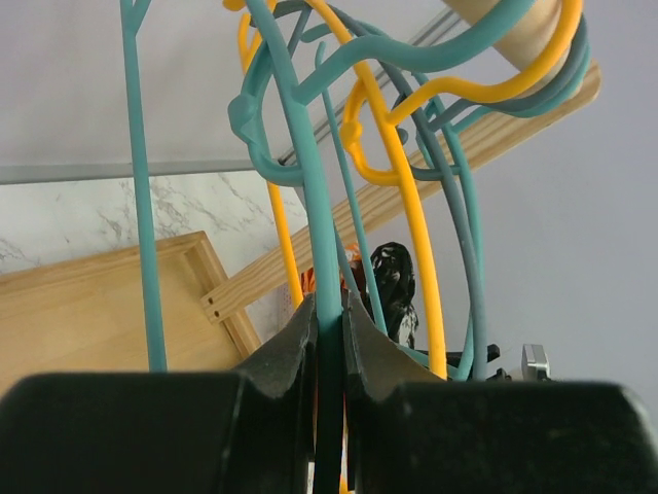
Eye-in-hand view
which farther the surface at (x=74, y=256) vs the surface at (x=452, y=287)	The surface at (x=452, y=287).
foreground pick, the surface at (x=288, y=91) vs the surface at (x=572, y=46)	The surface at (x=288, y=91).
closer to viewer the surface at (x=278, y=356) vs the surface at (x=131, y=182)	The surface at (x=278, y=356).
